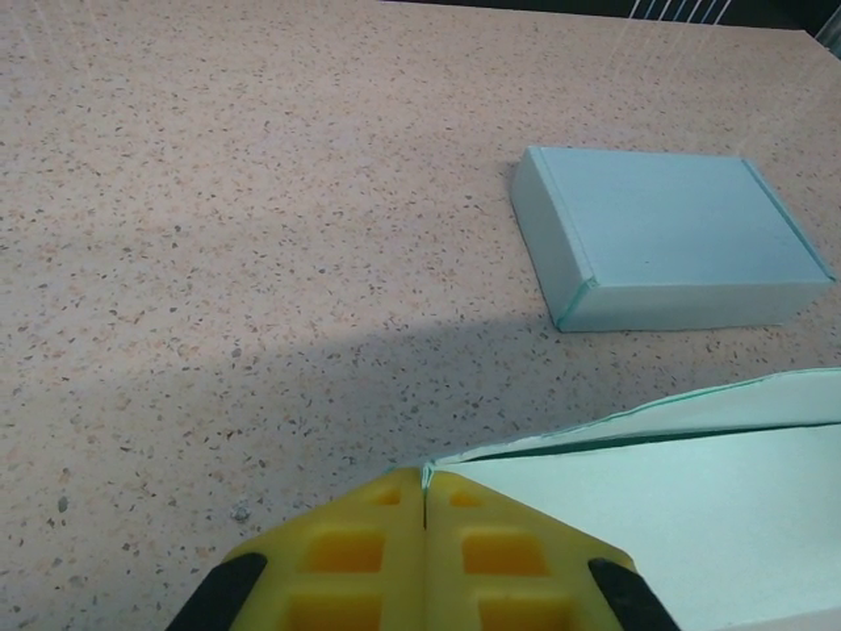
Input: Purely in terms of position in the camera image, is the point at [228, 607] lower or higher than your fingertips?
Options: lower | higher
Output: lower
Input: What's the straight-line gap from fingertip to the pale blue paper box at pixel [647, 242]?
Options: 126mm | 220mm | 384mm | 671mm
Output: 220mm
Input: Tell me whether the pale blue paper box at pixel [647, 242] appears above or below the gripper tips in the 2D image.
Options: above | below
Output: above
